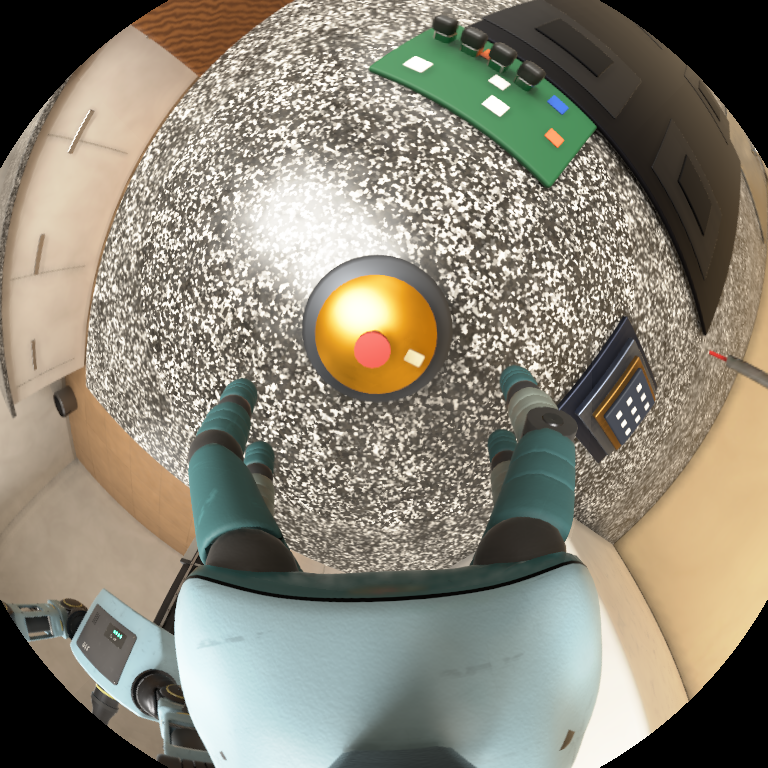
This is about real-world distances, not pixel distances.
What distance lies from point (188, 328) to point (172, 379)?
0.090 metres

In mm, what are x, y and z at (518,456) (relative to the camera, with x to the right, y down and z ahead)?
(36, 19, 63)

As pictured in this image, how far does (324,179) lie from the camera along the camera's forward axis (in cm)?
21.7

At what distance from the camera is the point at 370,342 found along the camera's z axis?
0.185 metres

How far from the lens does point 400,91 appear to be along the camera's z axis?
0.169 meters

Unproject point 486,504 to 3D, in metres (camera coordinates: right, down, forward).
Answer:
(0.165, 0.194, 0.376)

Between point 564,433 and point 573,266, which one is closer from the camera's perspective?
point 564,433

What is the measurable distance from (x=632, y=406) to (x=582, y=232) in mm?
244

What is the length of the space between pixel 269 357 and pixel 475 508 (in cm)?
37.6

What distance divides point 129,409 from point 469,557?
28.06 inches

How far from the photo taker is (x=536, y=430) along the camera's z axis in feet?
0.219

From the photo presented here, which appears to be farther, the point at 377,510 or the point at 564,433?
the point at 377,510

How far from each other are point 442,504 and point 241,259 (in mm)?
431

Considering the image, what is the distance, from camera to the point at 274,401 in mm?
312

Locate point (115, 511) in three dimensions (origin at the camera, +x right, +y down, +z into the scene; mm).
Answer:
(-3411, 1620, 1827)

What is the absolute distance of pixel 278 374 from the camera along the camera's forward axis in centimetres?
29.9

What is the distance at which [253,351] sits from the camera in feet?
0.947

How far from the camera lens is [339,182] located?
0.219 metres

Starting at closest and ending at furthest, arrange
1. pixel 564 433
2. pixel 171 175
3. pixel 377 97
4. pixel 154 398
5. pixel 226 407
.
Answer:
pixel 564 433 → pixel 226 407 → pixel 377 97 → pixel 171 175 → pixel 154 398

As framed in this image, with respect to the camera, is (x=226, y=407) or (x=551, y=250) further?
(x=551, y=250)

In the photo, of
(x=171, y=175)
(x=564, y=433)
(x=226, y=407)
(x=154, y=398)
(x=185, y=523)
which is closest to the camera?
(x=564, y=433)

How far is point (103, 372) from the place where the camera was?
11.86 inches

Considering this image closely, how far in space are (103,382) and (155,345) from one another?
0.221 m
